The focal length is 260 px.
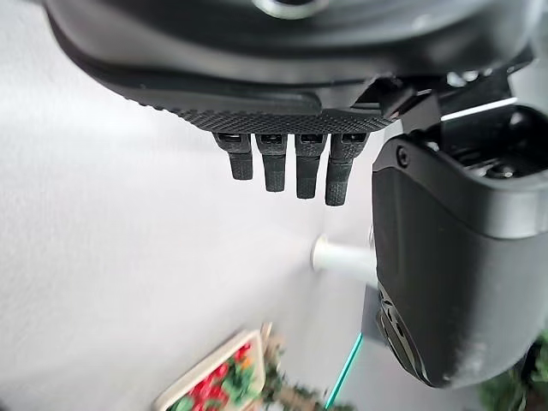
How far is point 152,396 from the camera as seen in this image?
79.3cm

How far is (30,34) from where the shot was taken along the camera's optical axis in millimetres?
445

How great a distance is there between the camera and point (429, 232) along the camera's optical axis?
75mm

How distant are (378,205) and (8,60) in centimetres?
66.1

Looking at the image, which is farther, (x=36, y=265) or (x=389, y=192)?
(x=36, y=265)

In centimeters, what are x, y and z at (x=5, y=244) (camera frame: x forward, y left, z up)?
(46.9, 51.7, -5.3)

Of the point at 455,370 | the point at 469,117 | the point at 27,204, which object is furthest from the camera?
the point at 27,204

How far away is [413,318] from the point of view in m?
0.092

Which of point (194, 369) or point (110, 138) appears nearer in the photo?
point (110, 138)

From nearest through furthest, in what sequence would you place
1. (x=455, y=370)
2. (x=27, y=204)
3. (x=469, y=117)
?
(x=469, y=117) < (x=455, y=370) < (x=27, y=204)

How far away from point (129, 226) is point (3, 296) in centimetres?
25.5

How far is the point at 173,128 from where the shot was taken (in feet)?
2.322

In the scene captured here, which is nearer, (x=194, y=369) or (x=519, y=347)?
(x=519, y=347)

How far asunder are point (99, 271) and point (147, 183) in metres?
0.238

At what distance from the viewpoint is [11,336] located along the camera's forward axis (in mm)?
494

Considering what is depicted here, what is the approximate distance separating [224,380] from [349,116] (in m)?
1.132

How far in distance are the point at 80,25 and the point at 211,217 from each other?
2.801 feet

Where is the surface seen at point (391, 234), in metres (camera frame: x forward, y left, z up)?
(0.093, -0.038, -0.007)

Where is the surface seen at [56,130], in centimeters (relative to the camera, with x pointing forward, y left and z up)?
(50.4, 45.0, 16.6)

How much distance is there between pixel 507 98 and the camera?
0.195ft

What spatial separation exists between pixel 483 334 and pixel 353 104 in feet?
0.240

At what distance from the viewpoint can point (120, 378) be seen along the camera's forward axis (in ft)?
2.284

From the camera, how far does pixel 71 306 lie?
0.576 meters
